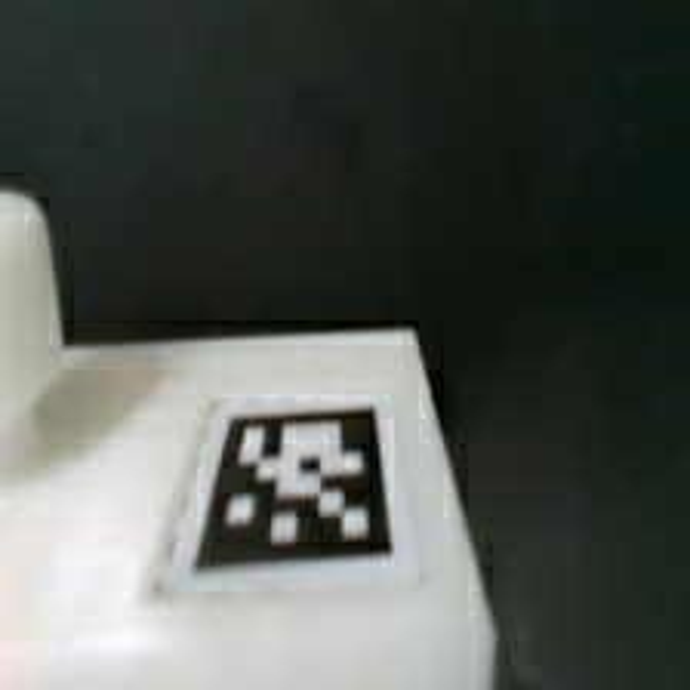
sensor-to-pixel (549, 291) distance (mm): 93
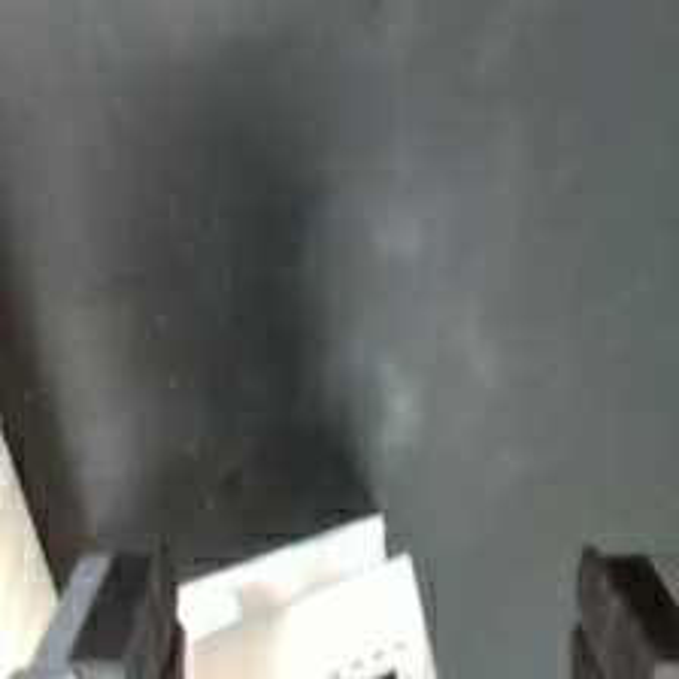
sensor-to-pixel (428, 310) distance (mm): 157
